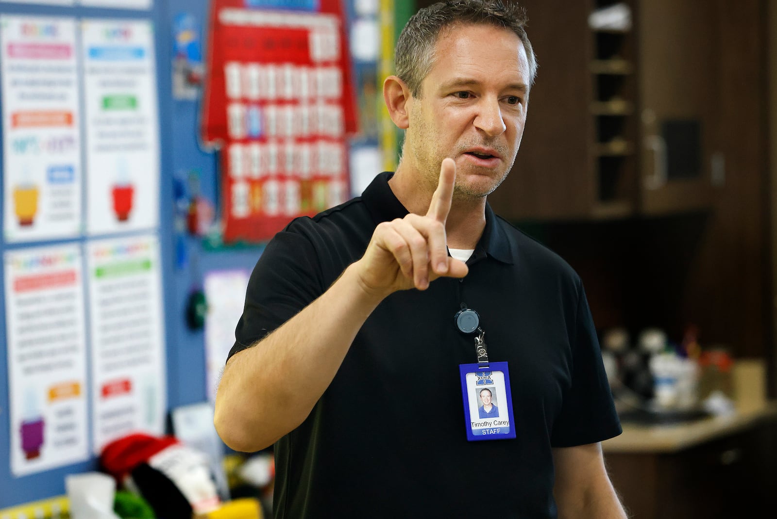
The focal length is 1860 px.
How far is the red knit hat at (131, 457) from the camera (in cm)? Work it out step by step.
Edge pixels: (113, 476), (172, 435)
Physical size ~ 17.8 cm
Size in pixels = sqrt((172 - 113)**2 + (476 - 435)**2) = 72 px
Distance = focal length * physical size / size in pixels = 1860 * 17.8 / 72 = 459.8 cm
